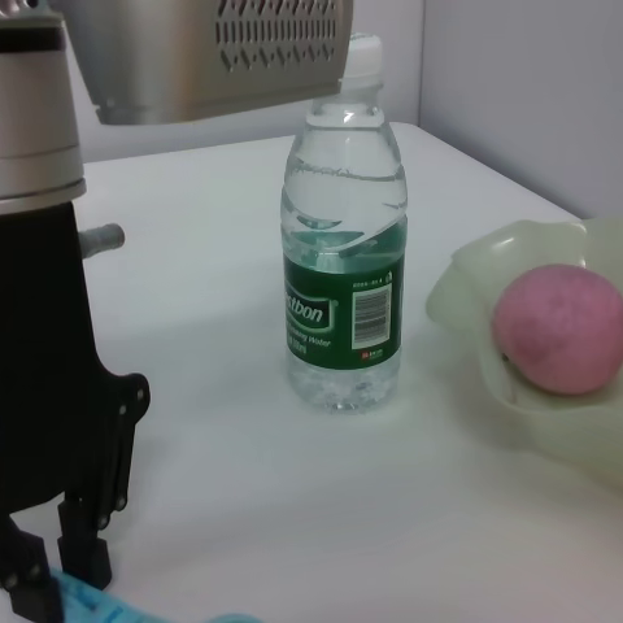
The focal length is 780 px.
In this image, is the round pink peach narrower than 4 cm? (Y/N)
N
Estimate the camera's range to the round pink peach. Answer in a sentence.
The depth is 37.7 cm.
